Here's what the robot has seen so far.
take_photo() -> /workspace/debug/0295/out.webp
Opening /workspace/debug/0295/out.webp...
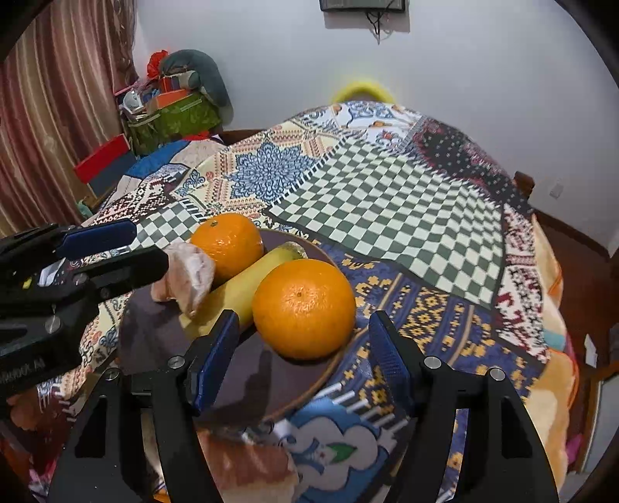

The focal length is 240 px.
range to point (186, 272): 0.141 m
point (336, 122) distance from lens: 0.369 m
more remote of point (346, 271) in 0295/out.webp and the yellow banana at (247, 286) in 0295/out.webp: point (346, 271) in 0295/out.webp
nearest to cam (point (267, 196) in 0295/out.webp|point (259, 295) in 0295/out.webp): point (259, 295) in 0295/out.webp
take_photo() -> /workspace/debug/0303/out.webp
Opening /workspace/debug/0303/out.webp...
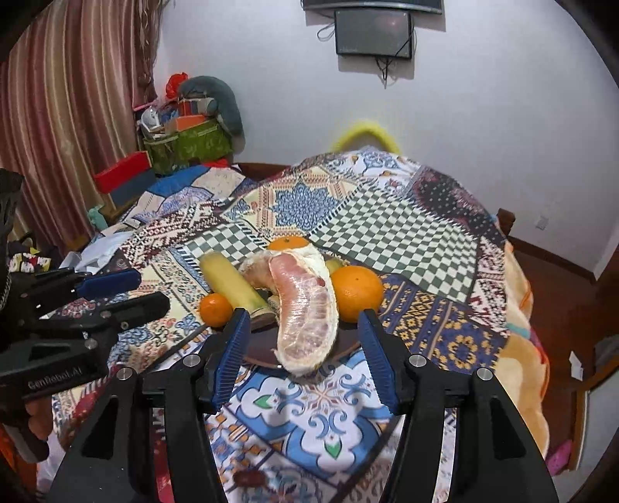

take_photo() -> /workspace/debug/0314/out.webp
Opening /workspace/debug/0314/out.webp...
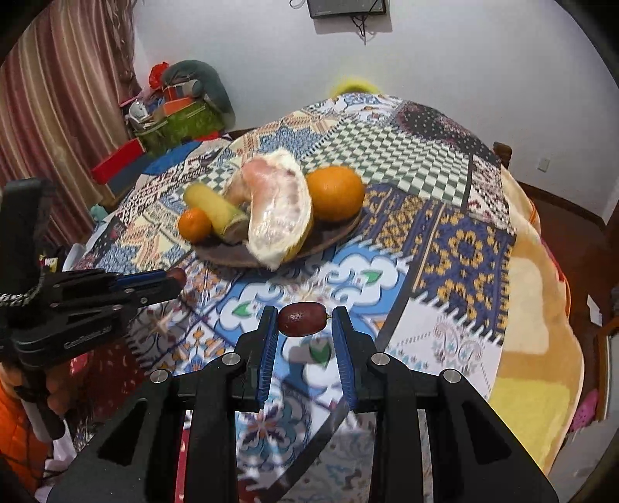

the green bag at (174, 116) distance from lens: 1.168 m
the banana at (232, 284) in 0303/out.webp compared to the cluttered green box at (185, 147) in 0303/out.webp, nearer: the banana
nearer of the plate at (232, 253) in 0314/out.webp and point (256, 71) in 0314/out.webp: the plate at (232, 253) in 0314/out.webp
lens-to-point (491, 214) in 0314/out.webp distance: 0.231 m
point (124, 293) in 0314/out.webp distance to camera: 0.130 m
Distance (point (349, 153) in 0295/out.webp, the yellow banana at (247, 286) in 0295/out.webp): 0.267 m
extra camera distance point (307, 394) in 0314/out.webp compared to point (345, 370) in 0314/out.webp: 0.053 m
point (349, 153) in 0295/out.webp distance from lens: 0.332 m
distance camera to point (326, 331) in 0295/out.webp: 0.127 m
